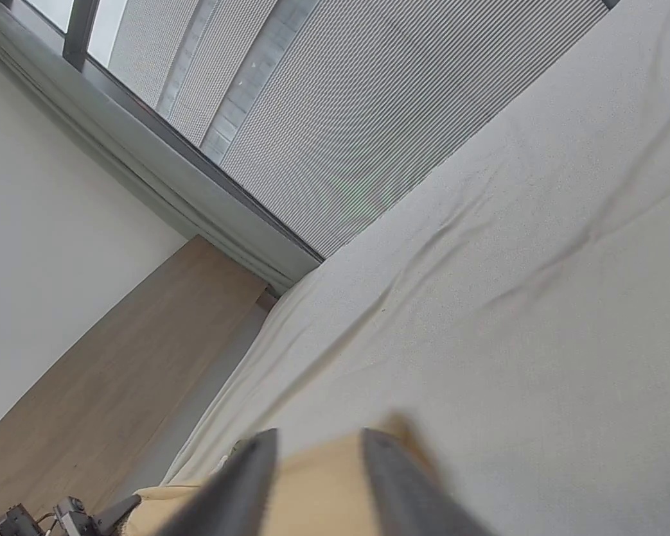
Find the distance between the surface at column 221, row 434 and the camera. Answer in cm. Answer: 69.3 cm.
Find the distance between the surface at column 36, row 174 and the camera. Answer in cm. Answer: 109.0 cm.
Find the distance between the surface at column 423, row 359 and the camera. Answer in cm. Answer: 33.7 cm.
